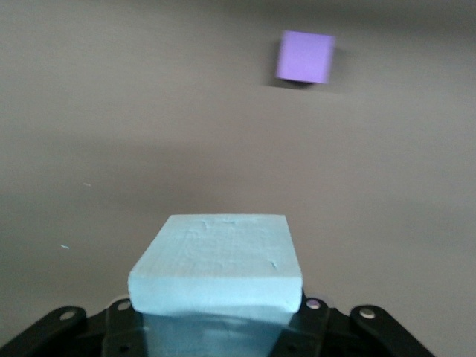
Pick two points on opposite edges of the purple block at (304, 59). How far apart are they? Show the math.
Actual size ≈ 6.0 cm
Endpoints: (302, 81), (308, 33)
Size in the image = √((308 - 302)² + (81 - 33)²) = 48 px
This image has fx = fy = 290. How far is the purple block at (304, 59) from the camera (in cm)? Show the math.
Distance = focal length × actual size / size in the image = 290 × 6.0 / 48 = 36.2 cm
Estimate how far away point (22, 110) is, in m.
0.489
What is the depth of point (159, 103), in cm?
47.0
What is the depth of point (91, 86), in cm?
47.0
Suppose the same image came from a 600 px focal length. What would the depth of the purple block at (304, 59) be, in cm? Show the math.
Distance = focal length × actual size / size in the image = 600 × 6.0 / 48 = 75.0 cm
